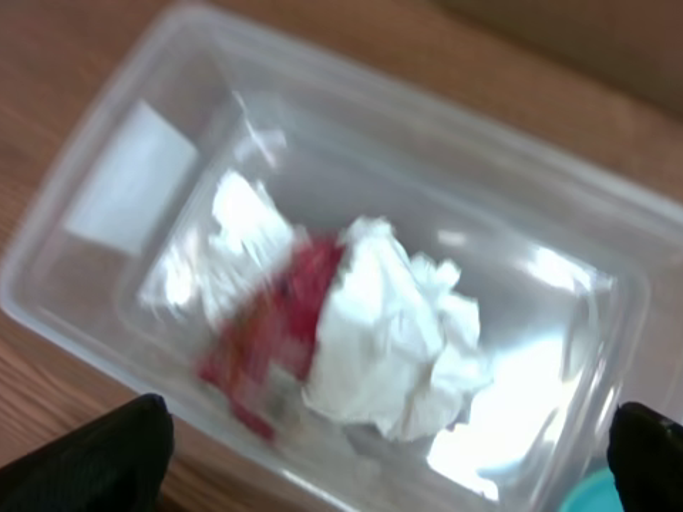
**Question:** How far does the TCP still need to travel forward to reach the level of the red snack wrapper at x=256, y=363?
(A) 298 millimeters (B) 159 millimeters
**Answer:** (B)

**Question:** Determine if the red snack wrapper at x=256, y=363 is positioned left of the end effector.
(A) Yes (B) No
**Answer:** (A)

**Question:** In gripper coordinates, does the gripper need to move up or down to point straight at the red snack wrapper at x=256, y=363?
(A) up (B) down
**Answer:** (B)

